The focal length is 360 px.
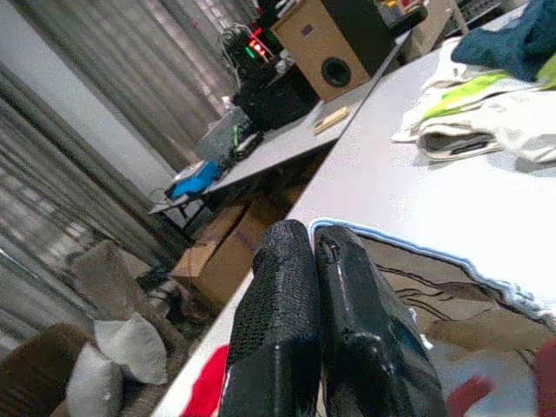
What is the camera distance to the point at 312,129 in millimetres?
1188

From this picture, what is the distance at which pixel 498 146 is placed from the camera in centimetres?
49.0

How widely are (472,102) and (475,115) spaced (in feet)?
0.102

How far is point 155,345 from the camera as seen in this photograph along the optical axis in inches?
47.87

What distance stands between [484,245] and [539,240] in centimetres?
5.4

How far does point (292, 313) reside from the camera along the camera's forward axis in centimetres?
6.0

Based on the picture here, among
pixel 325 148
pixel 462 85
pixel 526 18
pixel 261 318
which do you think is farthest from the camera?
pixel 325 148

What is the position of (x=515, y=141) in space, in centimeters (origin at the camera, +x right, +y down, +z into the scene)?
(29.3, -8.2, 42.8)

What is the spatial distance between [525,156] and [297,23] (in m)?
0.944

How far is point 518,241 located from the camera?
368mm

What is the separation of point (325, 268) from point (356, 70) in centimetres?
121.5

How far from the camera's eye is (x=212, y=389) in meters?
0.451

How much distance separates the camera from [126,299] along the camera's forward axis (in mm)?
1248

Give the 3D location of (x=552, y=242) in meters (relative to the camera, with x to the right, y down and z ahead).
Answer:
(0.271, 0.035, 0.342)

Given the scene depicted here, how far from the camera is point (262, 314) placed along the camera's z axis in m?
0.062

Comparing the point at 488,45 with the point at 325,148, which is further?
the point at 325,148

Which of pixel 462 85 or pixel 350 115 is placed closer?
pixel 462 85
